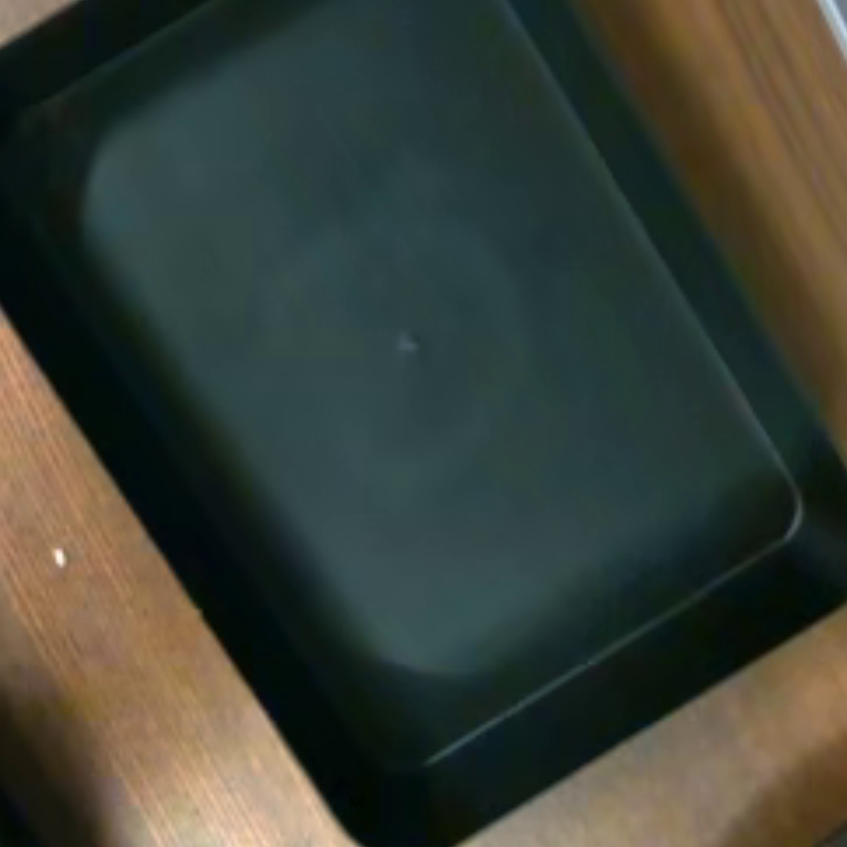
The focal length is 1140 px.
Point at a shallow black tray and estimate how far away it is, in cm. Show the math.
Location: (309, 201)
Edges: (134, 504), (664, 176)
Size in the image = sqrt((664 - 134)^2 + (504 - 176)^2) = 623 px
Actual size: about 19.6 cm
Distance from the camera = focal length * actual size / size in the image = 1140 * 19.6 / 623 = 35.9 cm
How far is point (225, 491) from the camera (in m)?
0.37
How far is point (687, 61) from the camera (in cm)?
37.2
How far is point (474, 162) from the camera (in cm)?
36.7
